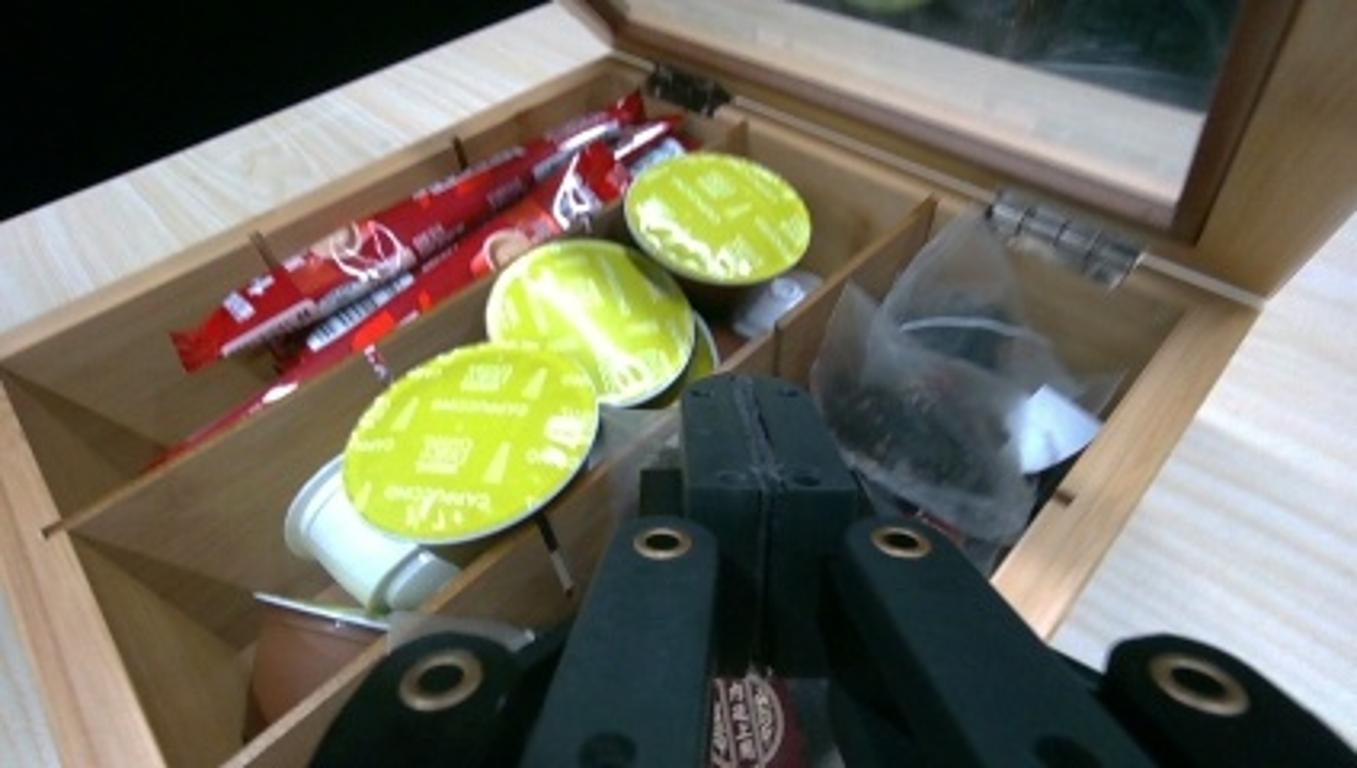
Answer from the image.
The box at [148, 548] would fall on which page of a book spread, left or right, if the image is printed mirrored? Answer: Right
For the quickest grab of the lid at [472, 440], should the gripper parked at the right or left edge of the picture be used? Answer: Left
